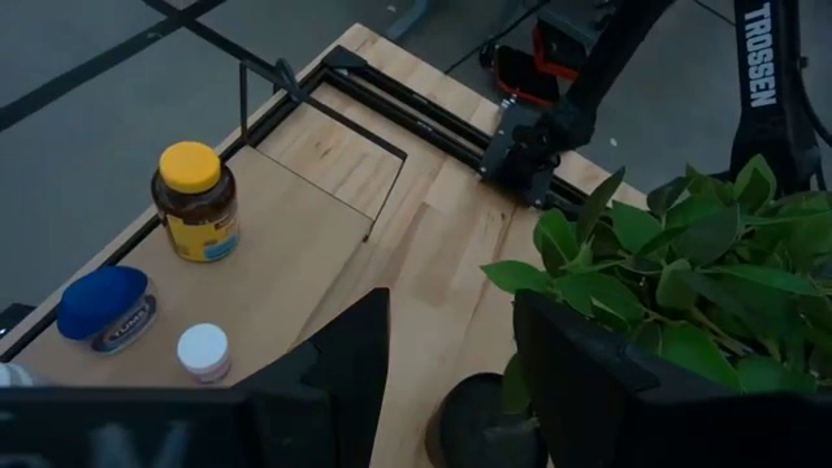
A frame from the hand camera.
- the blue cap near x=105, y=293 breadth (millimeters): 42
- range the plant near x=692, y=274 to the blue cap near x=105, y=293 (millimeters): 402
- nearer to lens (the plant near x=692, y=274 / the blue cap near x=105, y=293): plant
